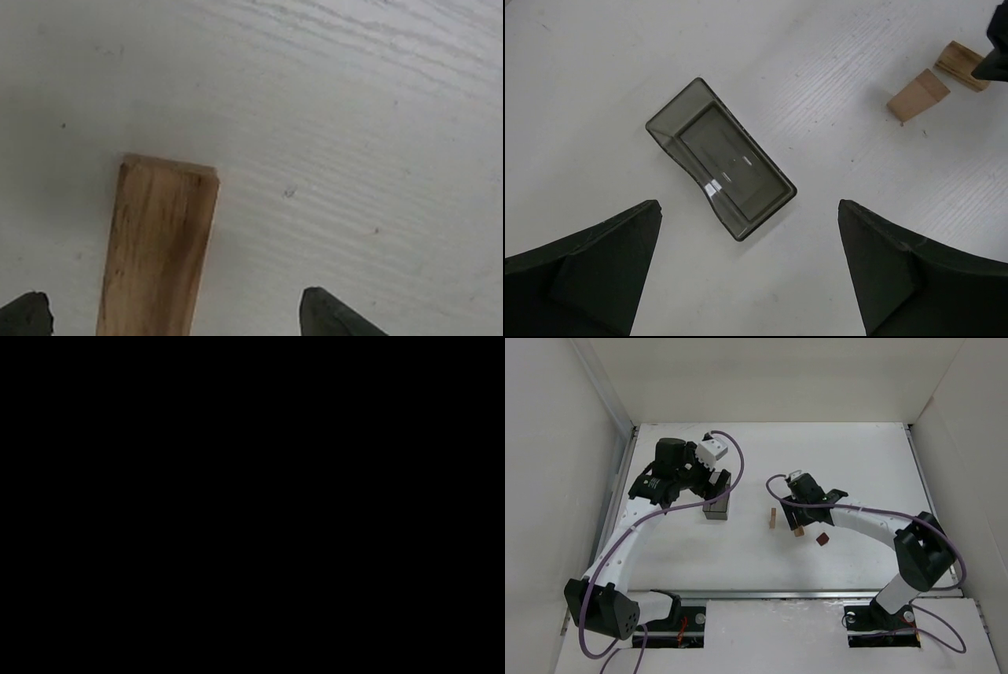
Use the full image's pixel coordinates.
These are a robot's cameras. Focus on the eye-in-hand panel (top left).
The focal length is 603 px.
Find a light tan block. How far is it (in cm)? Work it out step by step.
Location: (159, 254)
Edges: (109, 246), (203, 262)
Span in pixels = √((203 − 109)² + (262 − 246)²) = 95 px
Physical span ≈ 2.9 cm
Depth = focal length × physical span / span in pixels = 603 × 2.9 / 95 = 18.4 cm
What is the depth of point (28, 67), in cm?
17.7
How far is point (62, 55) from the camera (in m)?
0.176
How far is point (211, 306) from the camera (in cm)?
20.3
